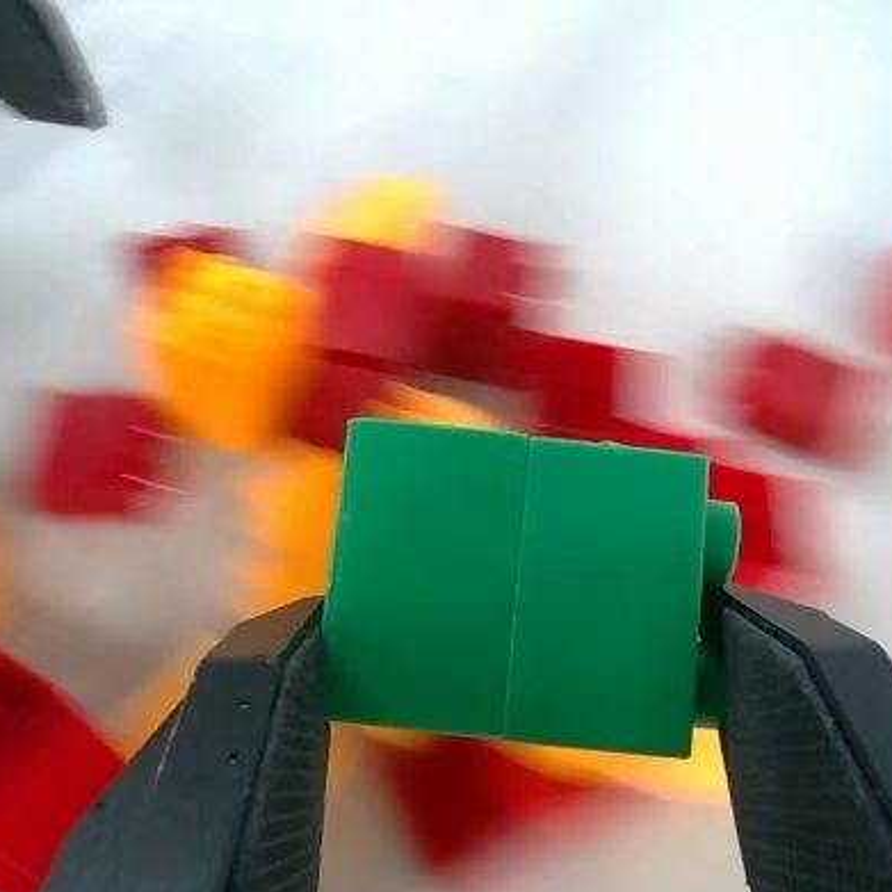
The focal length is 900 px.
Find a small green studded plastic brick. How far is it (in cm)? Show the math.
Position in the image: (523, 589)
Edges: (332, 566), (699, 610)
Apparent span = sqrt((699 - 332)^2 + (610 - 566)^2) = 370 px
Physical span: about 3.8 cm
Distance = focal length * physical span / apparent span = 900 * 3.8 / 370 = 9.2 cm
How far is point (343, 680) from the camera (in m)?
0.091
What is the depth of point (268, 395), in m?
0.206
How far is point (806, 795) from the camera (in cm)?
7.2
